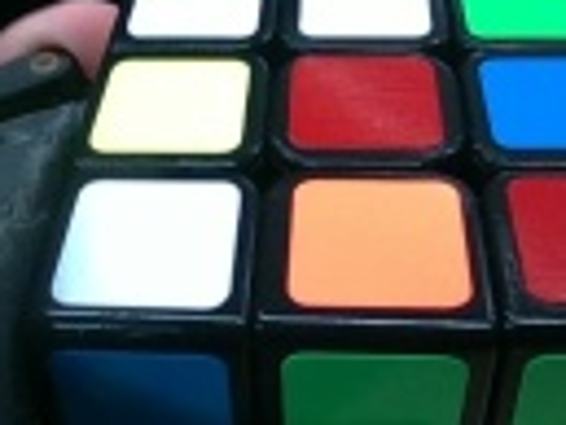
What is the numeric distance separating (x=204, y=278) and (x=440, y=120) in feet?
0.086

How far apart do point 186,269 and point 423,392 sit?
20mm

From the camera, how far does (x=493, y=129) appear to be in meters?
0.083

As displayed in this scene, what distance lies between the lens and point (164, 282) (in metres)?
0.072

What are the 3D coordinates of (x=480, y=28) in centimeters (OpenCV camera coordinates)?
(1.9, -1.8, 9.1)

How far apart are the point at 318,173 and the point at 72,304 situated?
2.3 cm

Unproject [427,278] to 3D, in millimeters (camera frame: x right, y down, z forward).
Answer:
(11, 5, 71)

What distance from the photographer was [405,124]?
82mm

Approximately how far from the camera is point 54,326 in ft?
0.227

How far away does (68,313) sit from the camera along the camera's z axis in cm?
6.9

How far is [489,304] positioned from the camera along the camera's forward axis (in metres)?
0.070

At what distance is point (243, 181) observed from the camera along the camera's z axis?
3.06 inches

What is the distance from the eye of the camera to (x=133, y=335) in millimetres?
71

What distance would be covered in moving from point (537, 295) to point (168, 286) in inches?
1.07

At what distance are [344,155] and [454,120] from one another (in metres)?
0.011

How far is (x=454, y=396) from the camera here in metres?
0.072

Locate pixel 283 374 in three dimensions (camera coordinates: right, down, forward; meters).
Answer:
(0.000, 0.012, 0.071)
